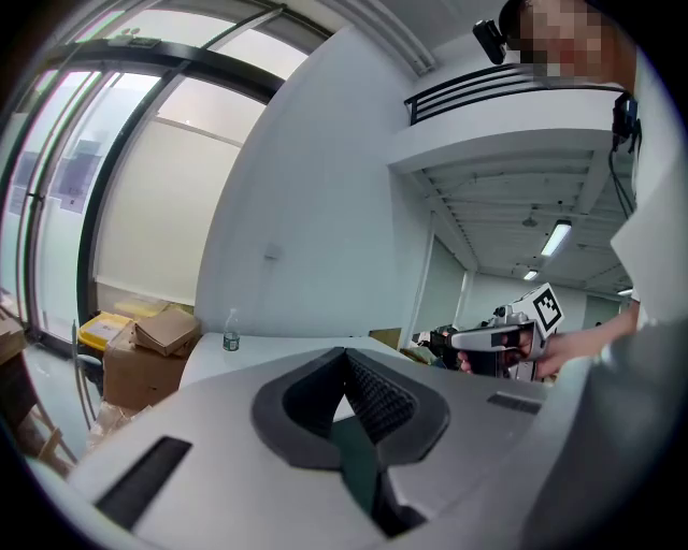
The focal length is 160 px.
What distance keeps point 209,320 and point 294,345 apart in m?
0.47

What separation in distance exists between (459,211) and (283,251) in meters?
2.67

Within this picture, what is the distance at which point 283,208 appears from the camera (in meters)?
0.87

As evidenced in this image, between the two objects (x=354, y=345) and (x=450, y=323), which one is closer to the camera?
(x=354, y=345)

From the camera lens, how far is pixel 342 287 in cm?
121.2

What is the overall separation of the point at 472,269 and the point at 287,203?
551.9cm

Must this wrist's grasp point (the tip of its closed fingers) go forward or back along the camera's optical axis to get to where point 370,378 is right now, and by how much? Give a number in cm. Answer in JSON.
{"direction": "back", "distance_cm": 3.0}

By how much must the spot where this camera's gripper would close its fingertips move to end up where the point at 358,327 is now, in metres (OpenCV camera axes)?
(0.118, 0.434, 1.267)

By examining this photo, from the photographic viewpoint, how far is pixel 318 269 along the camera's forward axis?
1.07 meters

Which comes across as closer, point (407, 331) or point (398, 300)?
point (398, 300)

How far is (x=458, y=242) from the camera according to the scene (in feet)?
9.38

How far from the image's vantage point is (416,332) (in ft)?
8.64

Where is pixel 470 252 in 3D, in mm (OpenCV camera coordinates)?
(3220, -483, 3514)

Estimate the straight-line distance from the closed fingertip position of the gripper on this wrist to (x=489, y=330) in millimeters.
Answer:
218

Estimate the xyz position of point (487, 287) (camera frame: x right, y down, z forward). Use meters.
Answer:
(4.329, 0.471, 3.946)

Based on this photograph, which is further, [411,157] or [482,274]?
[482,274]

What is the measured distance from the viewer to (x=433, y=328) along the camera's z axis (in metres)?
3.19

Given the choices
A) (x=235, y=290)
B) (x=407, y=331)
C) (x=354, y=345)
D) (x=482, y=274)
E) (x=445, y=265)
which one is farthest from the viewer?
(x=482, y=274)

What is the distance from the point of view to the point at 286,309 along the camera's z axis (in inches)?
37.72

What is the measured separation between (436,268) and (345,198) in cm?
251.2

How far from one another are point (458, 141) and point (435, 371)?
1.56 m

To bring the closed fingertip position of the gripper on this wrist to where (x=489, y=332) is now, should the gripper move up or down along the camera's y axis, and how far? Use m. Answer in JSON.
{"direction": "down", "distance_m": 0.032}

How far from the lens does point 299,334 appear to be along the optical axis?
3.379ft

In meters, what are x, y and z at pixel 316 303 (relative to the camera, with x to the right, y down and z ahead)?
(-0.189, 0.217, 1.088)

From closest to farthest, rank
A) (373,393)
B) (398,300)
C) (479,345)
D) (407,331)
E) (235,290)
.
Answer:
1. (373,393)
2. (479,345)
3. (235,290)
4. (398,300)
5. (407,331)

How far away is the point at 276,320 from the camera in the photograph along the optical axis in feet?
3.03

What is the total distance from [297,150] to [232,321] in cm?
100.3
